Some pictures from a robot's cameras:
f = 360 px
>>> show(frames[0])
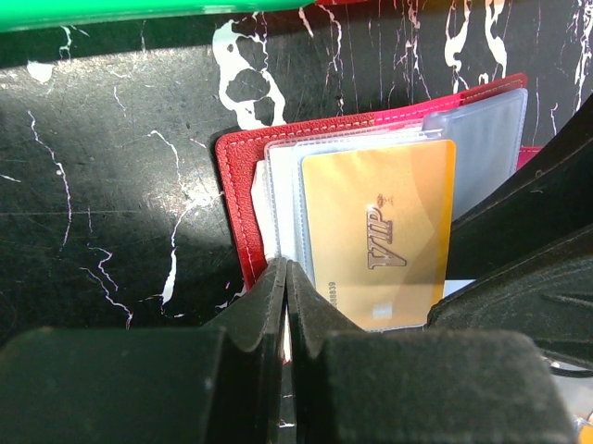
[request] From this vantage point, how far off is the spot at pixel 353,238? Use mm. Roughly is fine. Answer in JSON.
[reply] {"result_mm": 138}
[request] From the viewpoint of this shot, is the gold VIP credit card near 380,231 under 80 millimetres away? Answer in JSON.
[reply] {"result": false}
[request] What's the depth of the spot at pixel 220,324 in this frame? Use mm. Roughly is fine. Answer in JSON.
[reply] {"result_mm": 82}
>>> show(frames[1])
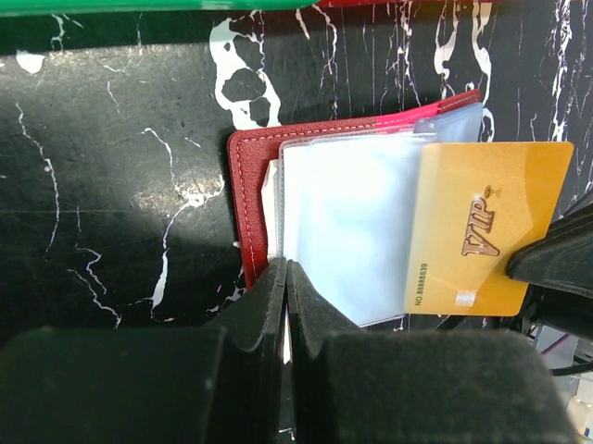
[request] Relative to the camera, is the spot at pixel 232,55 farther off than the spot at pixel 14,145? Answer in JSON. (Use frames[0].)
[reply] {"result": true}
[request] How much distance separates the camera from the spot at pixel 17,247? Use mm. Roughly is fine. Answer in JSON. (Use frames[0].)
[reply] {"result_mm": 100}
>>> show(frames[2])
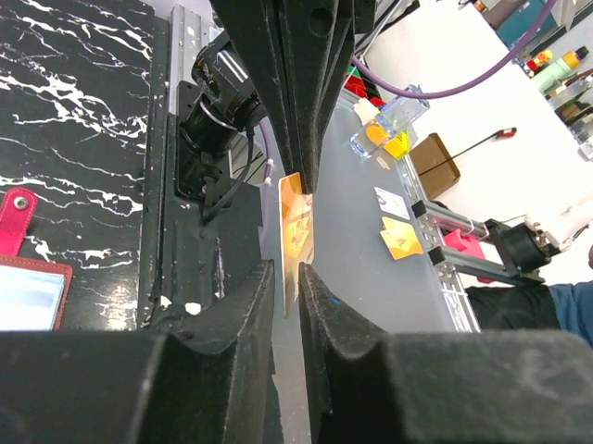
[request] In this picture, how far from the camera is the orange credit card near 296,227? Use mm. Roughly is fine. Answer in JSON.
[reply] {"result_mm": 159}
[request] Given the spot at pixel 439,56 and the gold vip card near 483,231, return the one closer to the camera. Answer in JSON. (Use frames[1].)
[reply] {"result": "gold vip card near 483,231"}
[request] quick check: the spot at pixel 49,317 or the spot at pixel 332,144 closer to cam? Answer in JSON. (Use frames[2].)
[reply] {"result": "spot at pixel 49,317"}
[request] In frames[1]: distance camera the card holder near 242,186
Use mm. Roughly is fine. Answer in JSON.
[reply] {"result_mm": 132}
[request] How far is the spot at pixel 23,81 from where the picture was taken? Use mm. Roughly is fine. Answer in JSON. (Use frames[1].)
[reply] {"result_mm": 90}
